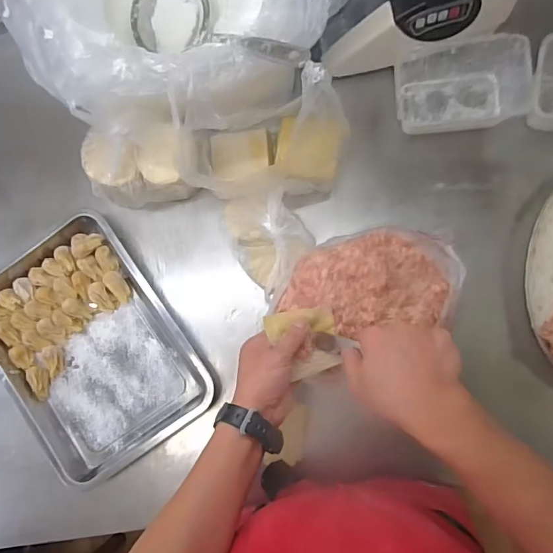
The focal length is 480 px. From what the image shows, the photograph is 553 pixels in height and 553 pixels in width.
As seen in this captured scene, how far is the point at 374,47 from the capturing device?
2.276 feet

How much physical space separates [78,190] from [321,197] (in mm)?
374

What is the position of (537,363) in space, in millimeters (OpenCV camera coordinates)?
(347, 123, 667)

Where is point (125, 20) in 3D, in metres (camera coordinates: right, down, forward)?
(-0.197, -0.319, 0.656)

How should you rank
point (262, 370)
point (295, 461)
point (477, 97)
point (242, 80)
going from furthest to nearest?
point (477, 97) > point (295, 461) > point (242, 80) > point (262, 370)

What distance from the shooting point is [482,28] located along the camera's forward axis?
698mm

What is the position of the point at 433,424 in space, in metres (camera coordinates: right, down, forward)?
(0.127, 0.123, 0.389)

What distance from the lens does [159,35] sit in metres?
0.688

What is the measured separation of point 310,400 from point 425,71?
47.9cm

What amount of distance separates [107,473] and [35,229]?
0.382 meters

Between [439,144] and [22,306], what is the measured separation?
64.4 centimetres

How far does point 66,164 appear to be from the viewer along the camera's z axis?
0.737 meters

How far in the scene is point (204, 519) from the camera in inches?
16.13

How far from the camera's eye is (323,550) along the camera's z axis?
13.77 inches

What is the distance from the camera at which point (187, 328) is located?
692mm

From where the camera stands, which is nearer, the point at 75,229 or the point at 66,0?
the point at 66,0

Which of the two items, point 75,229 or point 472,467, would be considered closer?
point 472,467

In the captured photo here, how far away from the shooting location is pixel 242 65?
56.7 cm

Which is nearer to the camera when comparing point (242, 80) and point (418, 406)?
point (418, 406)

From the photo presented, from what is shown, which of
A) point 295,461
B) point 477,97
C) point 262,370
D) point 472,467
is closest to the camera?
point 472,467

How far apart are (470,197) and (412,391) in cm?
39.8

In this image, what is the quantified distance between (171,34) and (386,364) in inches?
21.02

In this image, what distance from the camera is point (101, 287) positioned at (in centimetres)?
68.6
